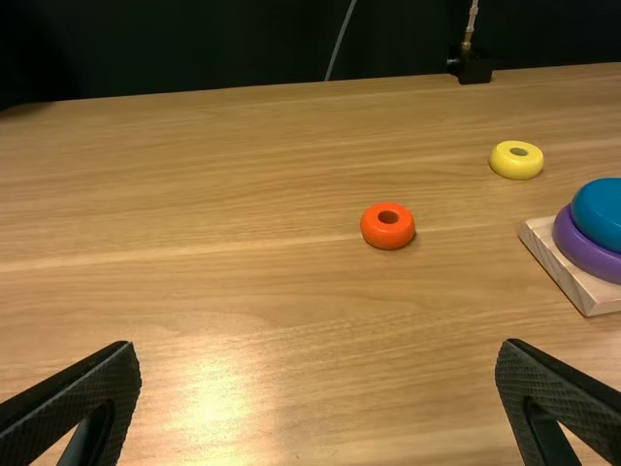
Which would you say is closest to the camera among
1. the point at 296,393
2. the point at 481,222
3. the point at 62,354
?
the point at 296,393

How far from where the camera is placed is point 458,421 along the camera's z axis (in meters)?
0.202

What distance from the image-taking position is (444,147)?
1.375ft

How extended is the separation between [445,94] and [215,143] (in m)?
0.322

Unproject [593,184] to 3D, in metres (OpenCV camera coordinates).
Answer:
(0.192, -0.032, 0.258)

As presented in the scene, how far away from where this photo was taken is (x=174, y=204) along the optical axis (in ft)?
1.177

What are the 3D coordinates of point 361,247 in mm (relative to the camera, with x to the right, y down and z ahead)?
(38, 13, 307)

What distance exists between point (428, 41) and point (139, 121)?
1.466 ft

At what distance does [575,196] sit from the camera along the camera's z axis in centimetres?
25.8

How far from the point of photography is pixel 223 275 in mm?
290

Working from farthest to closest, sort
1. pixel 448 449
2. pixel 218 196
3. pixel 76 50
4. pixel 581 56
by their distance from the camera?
pixel 581 56 → pixel 76 50 → pixel 218 196 → pixel 448 449

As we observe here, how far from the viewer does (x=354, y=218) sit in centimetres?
33.3

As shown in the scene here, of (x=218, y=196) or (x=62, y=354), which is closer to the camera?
(x=62, y=354)

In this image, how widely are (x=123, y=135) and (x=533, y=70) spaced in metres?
0.604

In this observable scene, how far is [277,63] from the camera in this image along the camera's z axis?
1.919 feet

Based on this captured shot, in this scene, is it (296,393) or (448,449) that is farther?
(296,393)

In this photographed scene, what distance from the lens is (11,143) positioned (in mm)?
467

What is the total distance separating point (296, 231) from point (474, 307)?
0.150m

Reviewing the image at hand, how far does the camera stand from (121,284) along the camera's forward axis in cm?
28.6

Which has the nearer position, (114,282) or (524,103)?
(114,282)

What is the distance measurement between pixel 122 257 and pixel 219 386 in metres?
0.149

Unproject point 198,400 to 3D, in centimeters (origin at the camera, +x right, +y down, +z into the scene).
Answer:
(-6.6, 9.7, 21.7)

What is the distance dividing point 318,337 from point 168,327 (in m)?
0.102
